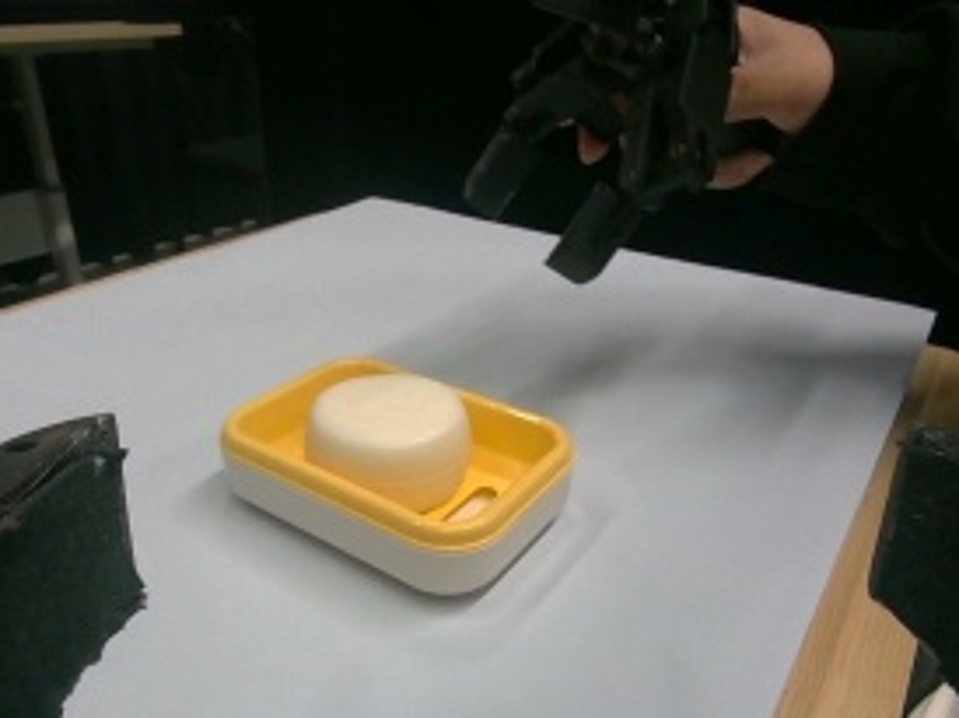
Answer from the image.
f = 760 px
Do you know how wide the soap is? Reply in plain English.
About 6.6 centimeters, judging by the image.

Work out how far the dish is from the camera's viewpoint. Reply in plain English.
Its depth is about 26.5 centimeters.

